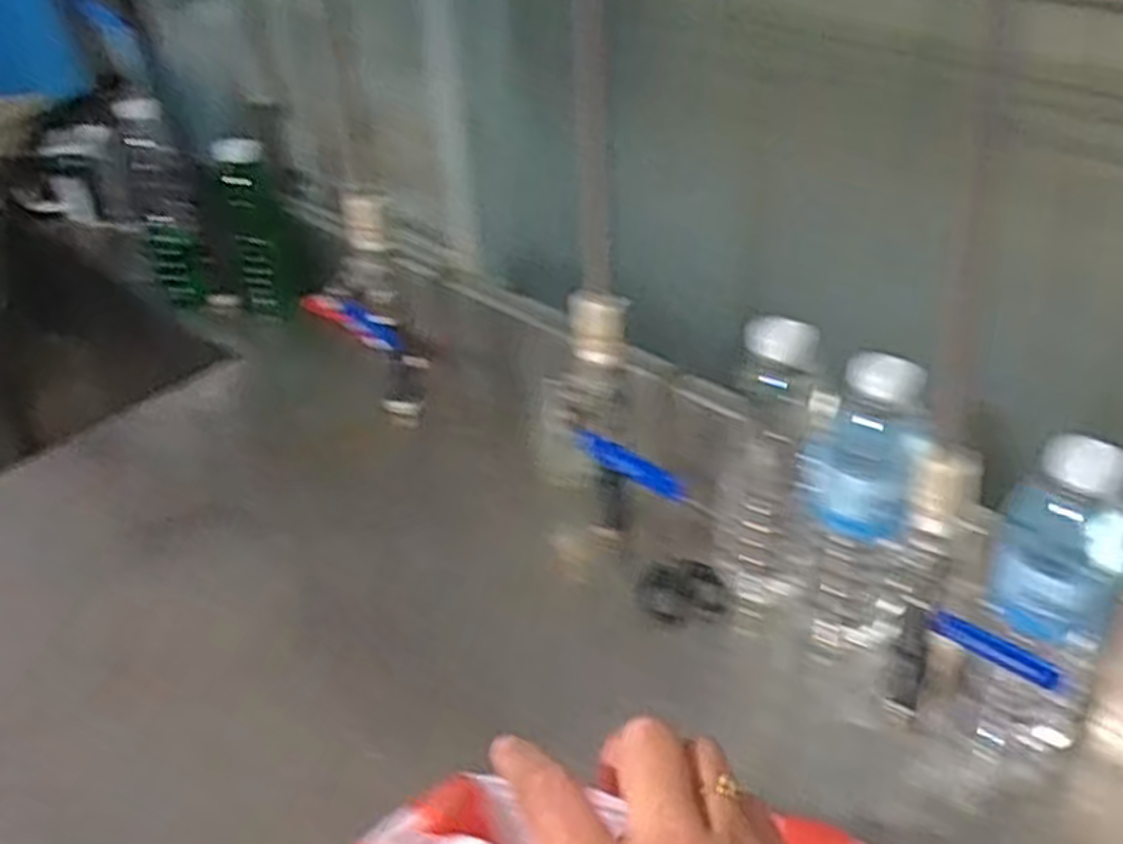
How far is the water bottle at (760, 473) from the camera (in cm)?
70.6
